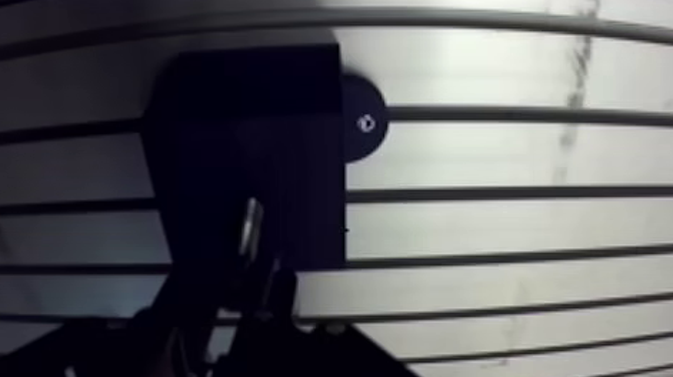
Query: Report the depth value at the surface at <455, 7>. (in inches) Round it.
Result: 9
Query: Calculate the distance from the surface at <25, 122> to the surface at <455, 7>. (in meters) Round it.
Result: 0.23
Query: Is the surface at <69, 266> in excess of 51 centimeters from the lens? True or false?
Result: false
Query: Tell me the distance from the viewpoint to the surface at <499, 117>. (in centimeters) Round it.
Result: 27
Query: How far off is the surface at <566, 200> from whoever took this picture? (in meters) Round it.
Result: 0.30
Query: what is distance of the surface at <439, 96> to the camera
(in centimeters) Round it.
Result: 26
